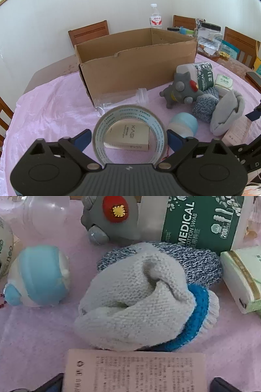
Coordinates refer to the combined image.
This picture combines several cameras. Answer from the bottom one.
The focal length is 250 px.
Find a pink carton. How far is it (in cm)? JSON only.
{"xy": [136, 386], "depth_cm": 11.8}
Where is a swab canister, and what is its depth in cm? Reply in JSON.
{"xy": [199, 209], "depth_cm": 16.5}
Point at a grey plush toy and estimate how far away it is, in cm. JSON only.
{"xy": [112, 212], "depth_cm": 15.2}
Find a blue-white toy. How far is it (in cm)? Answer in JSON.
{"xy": [42, 279], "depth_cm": 15.4}
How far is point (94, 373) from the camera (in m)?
0.12
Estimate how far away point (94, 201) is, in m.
0.16
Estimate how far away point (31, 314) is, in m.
0.18
